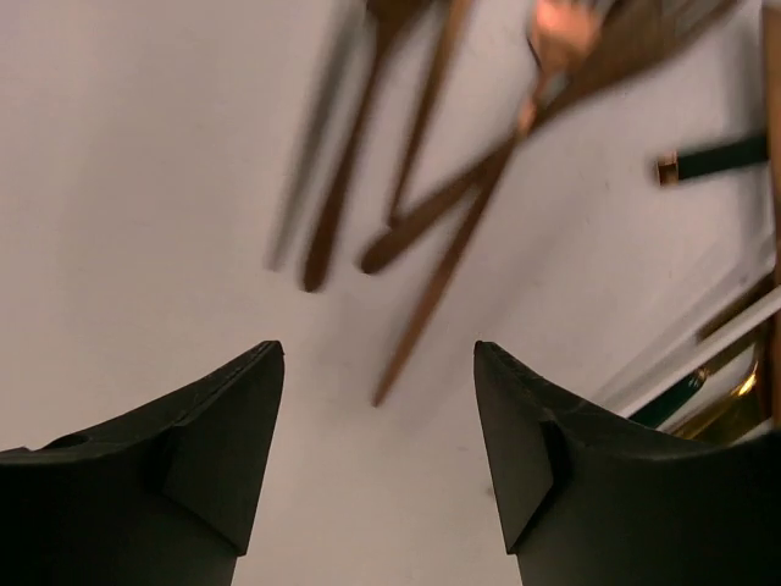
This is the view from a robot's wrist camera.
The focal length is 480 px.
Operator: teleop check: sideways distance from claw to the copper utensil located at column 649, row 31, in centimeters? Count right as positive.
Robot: +9.1
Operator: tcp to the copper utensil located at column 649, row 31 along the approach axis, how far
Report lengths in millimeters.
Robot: 86
